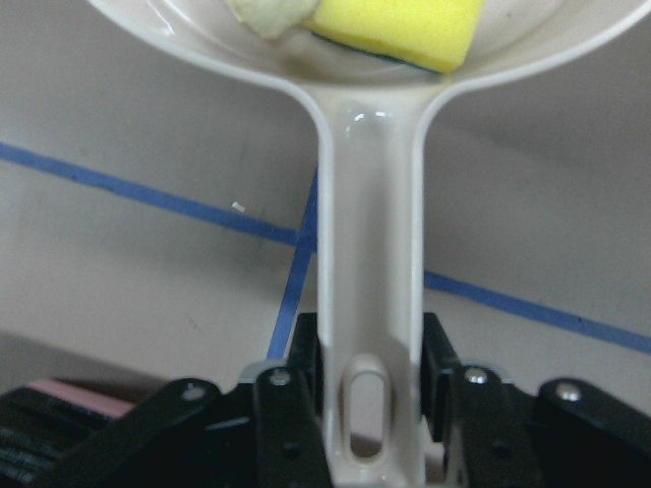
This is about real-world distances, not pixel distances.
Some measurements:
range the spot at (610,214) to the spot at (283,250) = 178 mm
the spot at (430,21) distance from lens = 153 mm
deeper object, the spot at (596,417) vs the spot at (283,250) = The spot at (283,250)
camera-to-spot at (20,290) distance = 270 mm
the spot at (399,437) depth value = 144 mm
